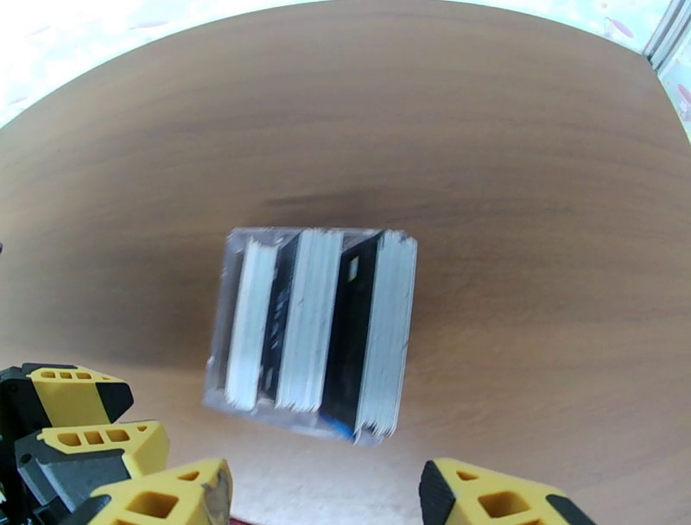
> camera to pixel (219, 133) distance pls
Measure in centimetres. Format: JSON
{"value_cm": 27}
> Range to pixel (537, 299)? Measure in centimetres. Format: JSON
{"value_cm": 23}
> What's the depth to pixel (470, 33)? Measure in centimetres. Format: JSON
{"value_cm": 28}
